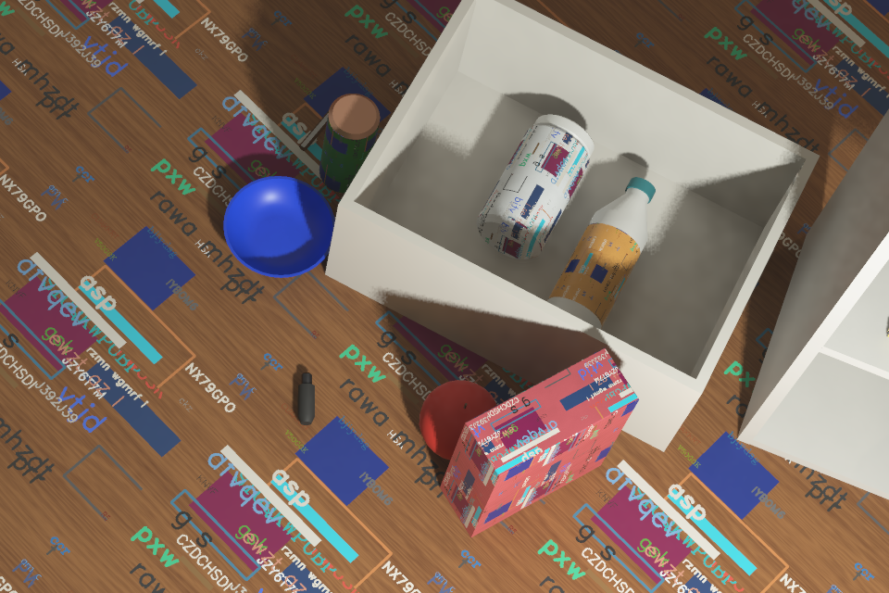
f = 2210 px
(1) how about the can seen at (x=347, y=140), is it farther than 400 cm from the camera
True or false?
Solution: false
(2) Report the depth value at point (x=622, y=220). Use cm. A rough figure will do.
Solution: 232
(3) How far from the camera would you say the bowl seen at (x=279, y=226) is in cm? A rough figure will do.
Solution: 233
